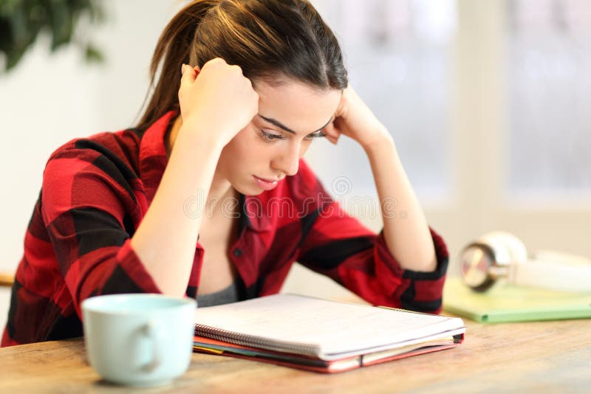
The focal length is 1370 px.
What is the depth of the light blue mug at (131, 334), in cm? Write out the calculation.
Endpoints: (83, 338), (193, 338)
True size ≈ 10.4 cm
Apparent size = 193 − 83 = 110 px
Depth = focal length × true size / apparent size = 1370 × 10.4 / 110 = 129.5 cm
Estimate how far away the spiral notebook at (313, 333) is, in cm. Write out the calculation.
Endpoints: (198, 308), (458, 344)
True size ≈ 27.7 cm
Apparent size = √((458 − 198)² + (344 − 308)²) = 262 px
Depth = focal length × true size / apparent size = 1370 × 27.7 / 262 = 144.8 cm
